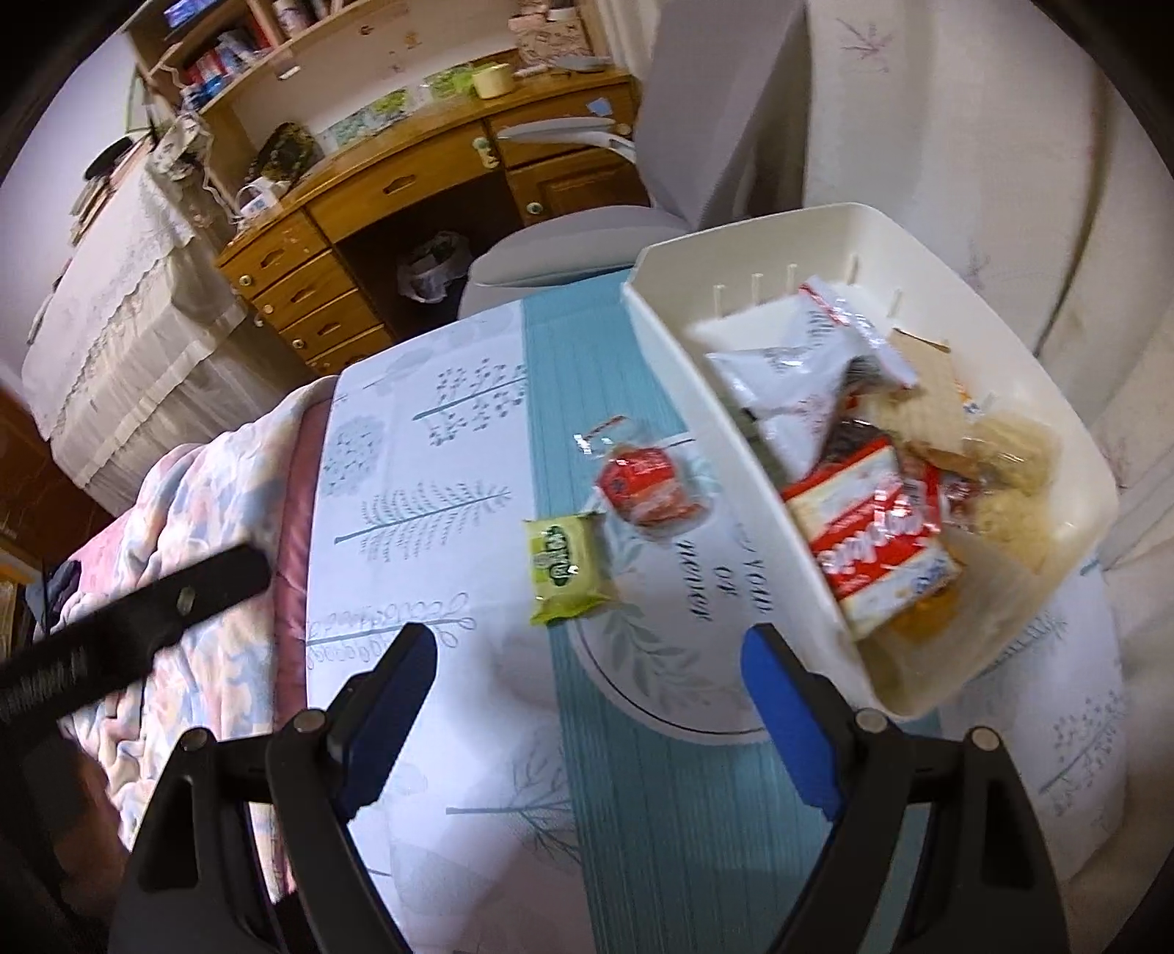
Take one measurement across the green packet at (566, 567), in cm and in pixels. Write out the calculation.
True size: about 6.3 cm
Endpoints: (559, 516), (573, 618)
Size in pixels = sqrt((573 - 559)^2 + (618 - 516)^2) = 103 px
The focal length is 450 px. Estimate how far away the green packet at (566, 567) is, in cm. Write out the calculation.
Distance = focal length * true size / size in pixels = 450 * 6.3 / 103 = 27.5 cm
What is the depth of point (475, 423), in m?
0.35
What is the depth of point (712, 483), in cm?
28.7
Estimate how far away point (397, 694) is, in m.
0.09
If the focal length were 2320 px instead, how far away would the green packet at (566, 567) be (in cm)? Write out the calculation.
Distance = focal length * true size / size in pixels = 2320 * 6.3 / 103 = 141.9 cm
